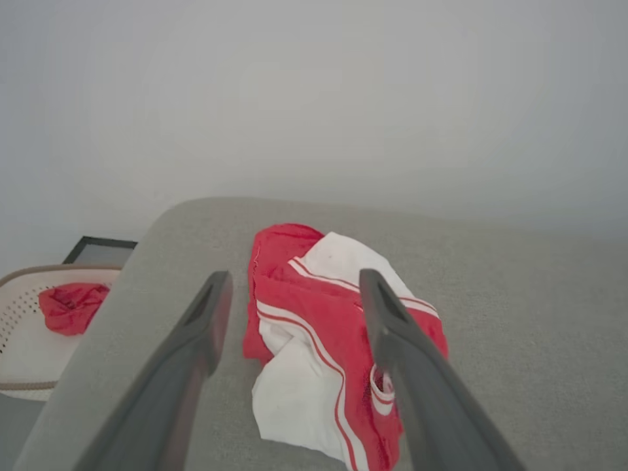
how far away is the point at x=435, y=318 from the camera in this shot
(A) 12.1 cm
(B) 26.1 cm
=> (B) 26.1 cm
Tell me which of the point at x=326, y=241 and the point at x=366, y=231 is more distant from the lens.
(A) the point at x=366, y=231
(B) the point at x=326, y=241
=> (A) the point at x=366, y=231
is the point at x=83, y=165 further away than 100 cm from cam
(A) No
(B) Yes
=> (A) No
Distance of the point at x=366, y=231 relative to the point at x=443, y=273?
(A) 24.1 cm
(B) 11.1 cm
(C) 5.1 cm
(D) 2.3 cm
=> (B) 11.1 cm
